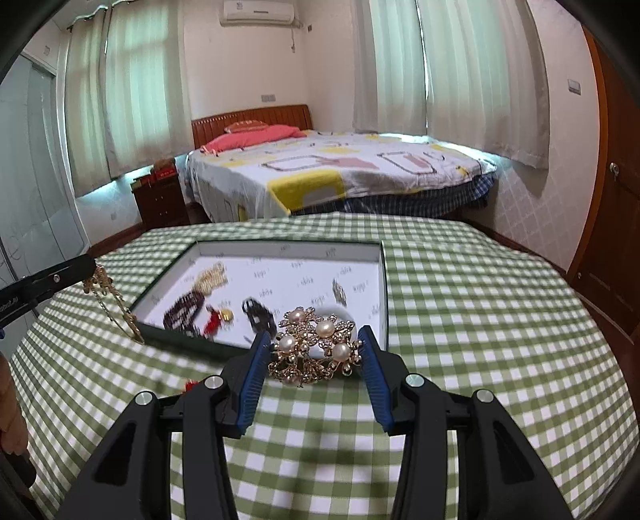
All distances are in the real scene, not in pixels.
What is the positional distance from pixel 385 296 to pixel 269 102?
2.876m

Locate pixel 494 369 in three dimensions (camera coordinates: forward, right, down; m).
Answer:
(0.195, 0.195, 0.102)

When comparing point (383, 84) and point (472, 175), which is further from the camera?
point (383, 84)

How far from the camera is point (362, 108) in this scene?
176.0cm

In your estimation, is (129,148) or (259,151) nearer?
(259,151)

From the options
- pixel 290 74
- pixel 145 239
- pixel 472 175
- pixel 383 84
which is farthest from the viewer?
pixel 290 74

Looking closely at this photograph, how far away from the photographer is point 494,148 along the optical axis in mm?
1024

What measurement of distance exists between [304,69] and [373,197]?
2.674 m

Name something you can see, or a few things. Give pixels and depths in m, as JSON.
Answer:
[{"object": "pearl-and-gold brooch", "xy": [314, 346], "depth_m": 0.115}, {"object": "green checked tablecloth", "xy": [460, 320], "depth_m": 0.259}]

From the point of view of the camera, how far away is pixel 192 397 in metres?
0.065

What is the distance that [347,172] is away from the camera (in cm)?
66.0

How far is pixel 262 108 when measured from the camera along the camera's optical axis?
2.217 meters

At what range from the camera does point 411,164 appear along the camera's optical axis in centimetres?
91.0

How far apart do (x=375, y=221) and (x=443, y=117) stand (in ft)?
4.486

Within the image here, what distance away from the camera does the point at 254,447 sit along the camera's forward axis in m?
0.166

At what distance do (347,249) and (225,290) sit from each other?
194 millimetres

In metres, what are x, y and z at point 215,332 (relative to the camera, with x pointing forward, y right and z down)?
(0.274, -0.116, 0.070)

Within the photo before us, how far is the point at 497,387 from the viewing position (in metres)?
0.177
